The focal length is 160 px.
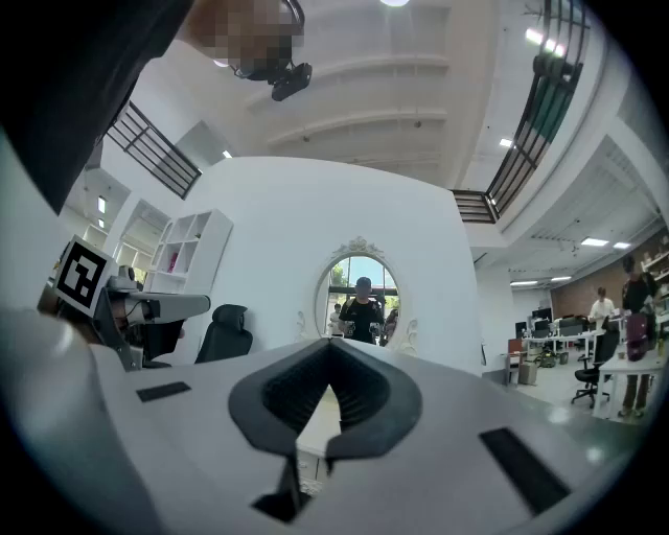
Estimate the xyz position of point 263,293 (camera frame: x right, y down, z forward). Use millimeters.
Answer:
(-479, 193, 1013)

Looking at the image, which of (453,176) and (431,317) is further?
(453,176)

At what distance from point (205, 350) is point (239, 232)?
101.3 centimetres

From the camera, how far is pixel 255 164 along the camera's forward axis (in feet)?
5.902

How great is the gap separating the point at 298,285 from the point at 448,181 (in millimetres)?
5231

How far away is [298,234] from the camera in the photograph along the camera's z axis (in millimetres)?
1107

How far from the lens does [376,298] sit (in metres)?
0.845

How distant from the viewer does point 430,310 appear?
71.7 centimetres

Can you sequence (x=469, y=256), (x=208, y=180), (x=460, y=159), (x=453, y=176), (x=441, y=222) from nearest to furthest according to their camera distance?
(x=469, y=256), (x=441, y=222), (x=208, y=180), (x=460, y=159), (x=453, y=176)

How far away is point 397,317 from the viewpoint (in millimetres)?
767

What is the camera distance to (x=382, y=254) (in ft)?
2.795

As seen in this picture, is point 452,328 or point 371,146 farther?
point 371,146

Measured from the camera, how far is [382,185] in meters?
1.092

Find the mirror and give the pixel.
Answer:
[361,297]

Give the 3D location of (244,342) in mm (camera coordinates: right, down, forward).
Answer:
(-507, 436, 765)

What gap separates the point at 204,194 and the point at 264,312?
2.388 metres

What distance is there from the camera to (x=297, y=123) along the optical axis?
3.582m

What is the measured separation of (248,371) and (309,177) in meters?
1.556
